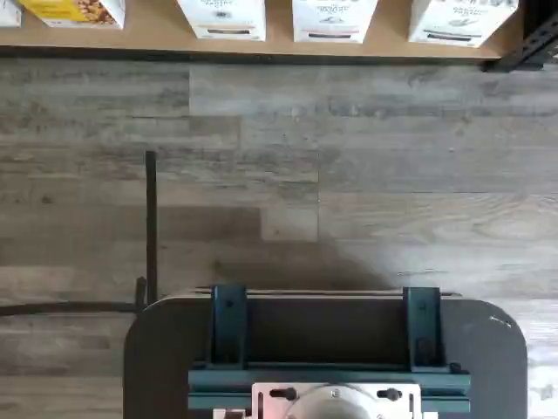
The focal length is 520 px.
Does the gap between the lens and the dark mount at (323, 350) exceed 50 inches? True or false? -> false
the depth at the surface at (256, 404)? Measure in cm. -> approximately 55 centimeters
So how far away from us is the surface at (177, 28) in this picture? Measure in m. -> approximately 0.93 meters
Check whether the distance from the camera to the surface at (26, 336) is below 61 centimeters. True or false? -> false
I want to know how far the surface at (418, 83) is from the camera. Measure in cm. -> approximately 99 centimeters
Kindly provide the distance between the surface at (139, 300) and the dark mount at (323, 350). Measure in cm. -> approximately 50 centimeters
